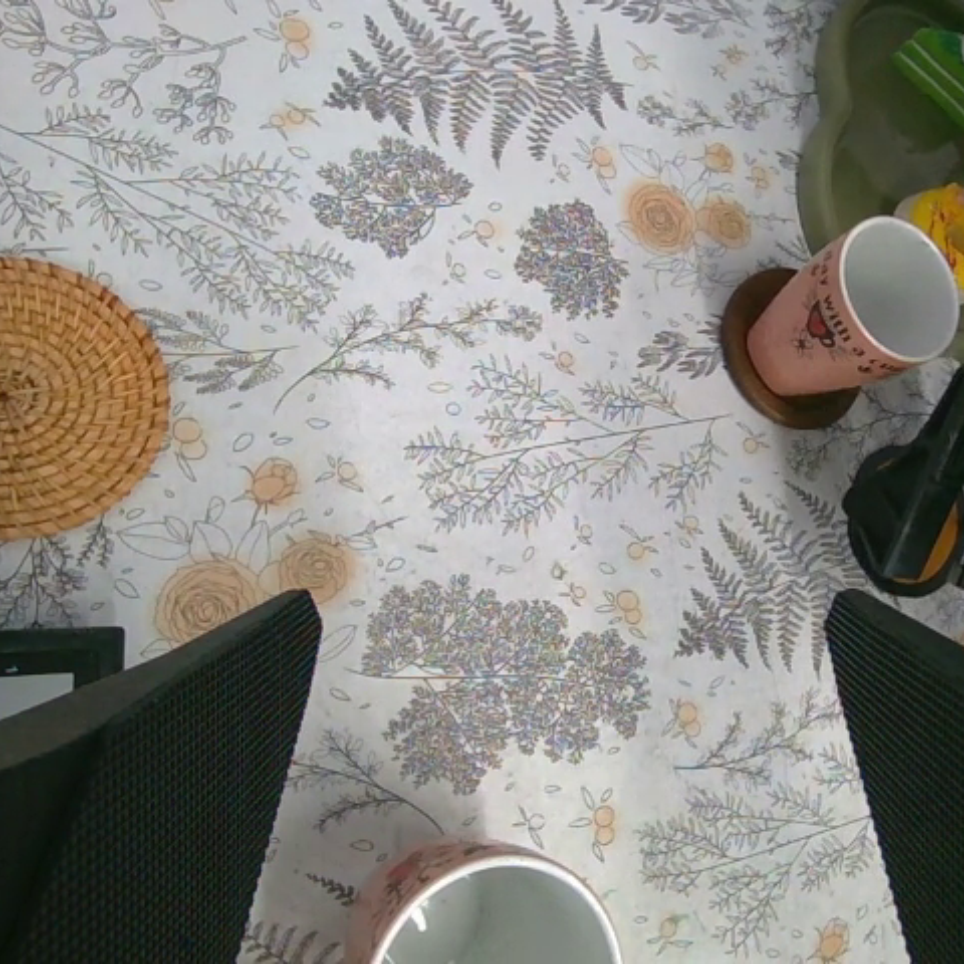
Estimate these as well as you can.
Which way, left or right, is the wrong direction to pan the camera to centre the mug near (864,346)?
left

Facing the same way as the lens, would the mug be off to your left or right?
right

